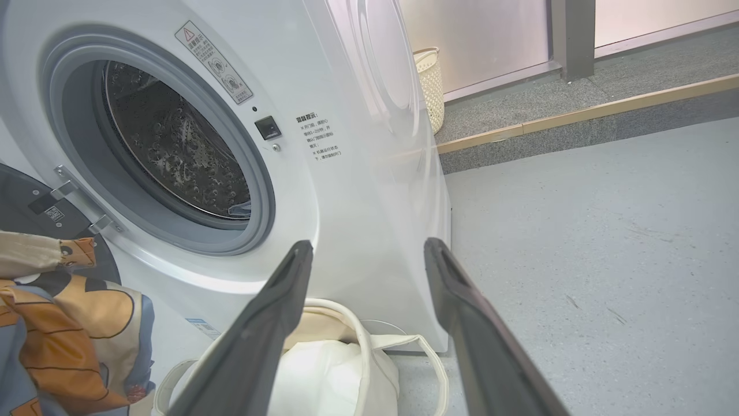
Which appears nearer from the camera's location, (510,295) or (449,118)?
(510,295)

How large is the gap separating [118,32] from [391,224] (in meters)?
0.344

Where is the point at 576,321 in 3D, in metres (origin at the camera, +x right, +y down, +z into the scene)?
(0.361, 0.197, 0.477)

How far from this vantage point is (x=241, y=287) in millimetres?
519

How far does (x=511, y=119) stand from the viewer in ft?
2.930

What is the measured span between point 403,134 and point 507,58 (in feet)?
3.160

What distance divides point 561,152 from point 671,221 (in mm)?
363

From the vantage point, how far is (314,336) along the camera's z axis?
504mm

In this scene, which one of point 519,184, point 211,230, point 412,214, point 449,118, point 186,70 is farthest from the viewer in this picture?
point 449,118

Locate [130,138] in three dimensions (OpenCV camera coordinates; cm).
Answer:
(-41.0, -11.8, 49.0)

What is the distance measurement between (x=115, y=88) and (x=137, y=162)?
0.125 meters

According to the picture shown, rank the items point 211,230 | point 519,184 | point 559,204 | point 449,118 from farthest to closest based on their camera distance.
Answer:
point 449,118 > point 519,184 > point 559,204 > point 211,230

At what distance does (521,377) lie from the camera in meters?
0.062

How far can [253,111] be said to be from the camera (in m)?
0.297

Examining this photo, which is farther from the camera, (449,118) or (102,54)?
(449,118)

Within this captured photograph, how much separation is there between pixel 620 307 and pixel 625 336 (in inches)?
2.08

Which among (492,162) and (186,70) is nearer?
(186,70)

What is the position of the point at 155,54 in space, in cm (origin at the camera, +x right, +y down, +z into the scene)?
(-21.2, -15.3, 28.1)

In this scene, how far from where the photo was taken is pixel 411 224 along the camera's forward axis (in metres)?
0.398

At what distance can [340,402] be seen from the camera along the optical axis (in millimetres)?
401

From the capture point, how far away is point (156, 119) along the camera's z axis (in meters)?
0.535

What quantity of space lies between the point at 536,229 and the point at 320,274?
1.734 feet

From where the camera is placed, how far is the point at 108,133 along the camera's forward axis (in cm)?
44.9
